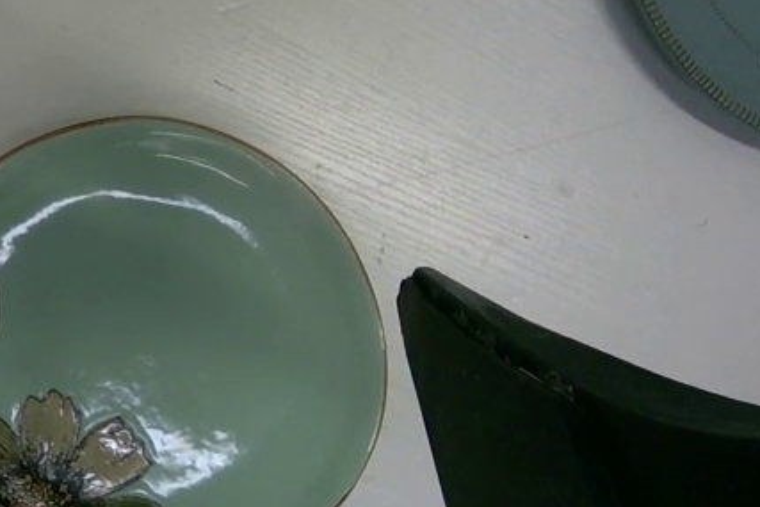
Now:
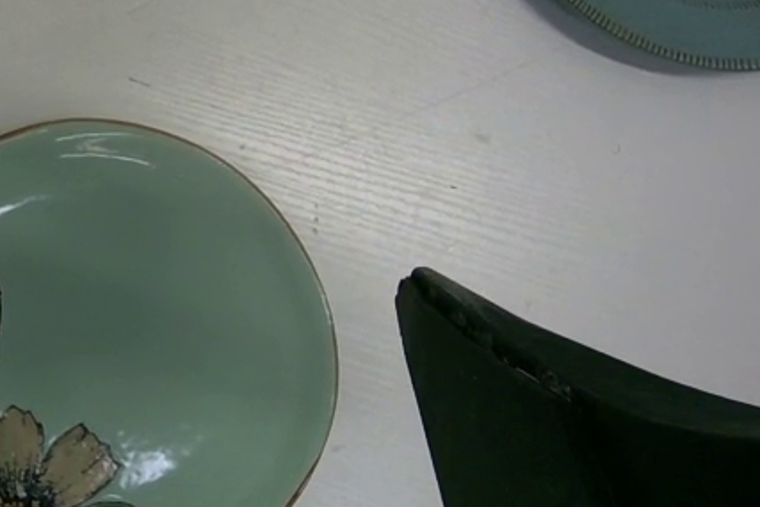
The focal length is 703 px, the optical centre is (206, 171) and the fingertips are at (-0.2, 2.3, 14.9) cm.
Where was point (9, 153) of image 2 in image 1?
[86, 143]
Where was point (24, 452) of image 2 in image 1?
[58, 436]
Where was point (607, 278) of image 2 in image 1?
[669, 350]
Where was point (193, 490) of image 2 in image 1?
[220, 498]
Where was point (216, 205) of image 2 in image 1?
[284, 221]
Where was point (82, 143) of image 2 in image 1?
[159, 142]
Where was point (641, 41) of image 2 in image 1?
[752, 117]
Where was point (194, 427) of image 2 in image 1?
[231, 436]
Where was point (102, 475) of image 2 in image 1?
[132, 470]
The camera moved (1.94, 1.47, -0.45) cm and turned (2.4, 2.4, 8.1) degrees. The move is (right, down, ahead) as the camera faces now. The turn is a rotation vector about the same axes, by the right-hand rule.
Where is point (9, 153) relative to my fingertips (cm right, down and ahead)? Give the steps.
Match in image 1: (86, 143)
Lens distortion: small
Without the rotation = (86, 143) rotated by (-2.4, -2.4, -8.1) degrees = (55, 192)
Shift in x = 55 - 9 = 46 px
Pixels from centre = 55 - 206 = -151 px
Depth = (focal length * move right - pixels from centre * move ahead) / shift = (703 * 1.94 - (-151) * (-0.45)) / 46 = (1363.82 - 67.95) / 46 = 1295.87 / 46 = 28.2 cm
Right of the camera = (x - centre x) * depth / focal length = (9 - 206) * 28.2 / 703 = -7.9 cm
Down from the camera = (y - centre y) * depth / focal length = (153 - 171) * 28.2 / 703 = -0.7 cm
From the fingertips = (right, down, depth) - fingertips = (-7.9, -0.7, 28.2) - (-0.2, 2.3, 14.9) = (-7.7, -3.0, 13.3) cm
Would closing now pinch that exact spot? no
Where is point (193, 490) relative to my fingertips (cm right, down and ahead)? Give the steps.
Match in image 1: (220, 498)
Lens distortion: small
Without the rotation = (220, 498) rotated by (-2.4, -2.4, -8.1) degrees = (240, 531)
Shift in x = 240 - 193 = 47 px
Pixels from centre = 240 - 206 = 34 px
Depth = (focal length * move right - pixels from centre * move ahead) / shift = (703 * 1.94 - 34 * (-0.45)) / 47 = (1363.82 - (-15.3)) / 47 = 1379.12 / 47 = 29.3 cm
Right of the camera = (x - centre x) * depth / focal length = (193 - 206) * 29.3 / 703 = -0.5 cm
Down from the camera = (y - centre y) * depth / focal length = (490 - 171) * 29.3 / 703 = 13.3 cm
From the fingertips = (right, down, depth) - fingertips = (-0.5, 13.3, 29.3) - (-0.2, 2.3, 14.9) = (-0.3, 11.0, 14.4) cm
Would closing now pinch that exact spot? no
